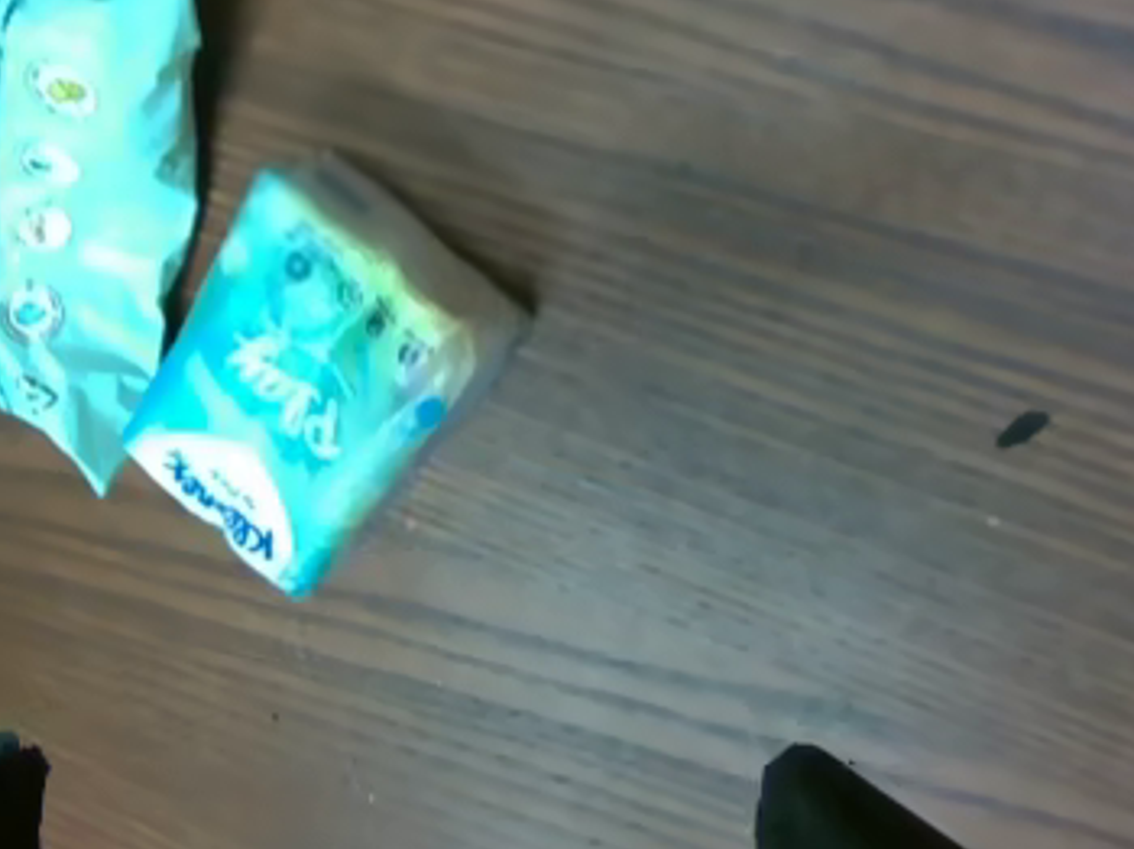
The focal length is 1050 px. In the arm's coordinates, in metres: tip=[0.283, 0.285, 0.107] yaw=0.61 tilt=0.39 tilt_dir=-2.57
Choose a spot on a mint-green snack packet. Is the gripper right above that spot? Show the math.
Mint-green snack packet: at (27, 37)
Going straight down, the gripper lands at: (665, 370)
Offset right in the picture ~ -0.104 m
Offset up in the picture ~ 0.057 m
Picture right, in the arm's axes = (cos(yaw), sin(yaw)) = (cos(0.61), sin(0.61)) = (0.820, 0.573)
Picture up, in the arm's axes = (-sin(yaw), cos(yaw)) = (-0.573, 0.820)
Move = offset right * picture right + offset up * picture up = -0.104 * (0.820, 0.573) + 0.057 * (-0.573, 0.820) = (-0.118, -0.013) m
Goal = tip + move = (0.283, 0.285) + (-0.118, -0.013) = (0.165, 0.272) m
Distance to move = sqrt((-0.118)**2 + (-0.013)**2) = 0.119 m
Lined up (within 0.02 m)? 0.119 >= 0.02, so no
